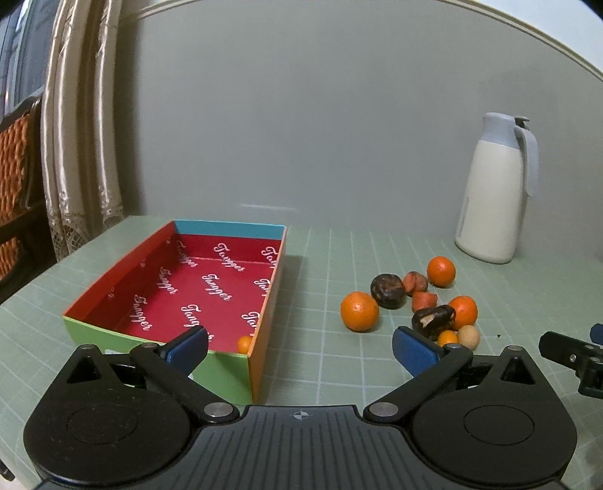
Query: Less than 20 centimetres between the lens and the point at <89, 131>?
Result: Nope
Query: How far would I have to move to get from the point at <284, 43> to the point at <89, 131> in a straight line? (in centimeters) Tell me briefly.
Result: Approximately 48.5 centimetres.
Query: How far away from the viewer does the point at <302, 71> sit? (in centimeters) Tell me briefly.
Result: Close to 45.6 centimetres.
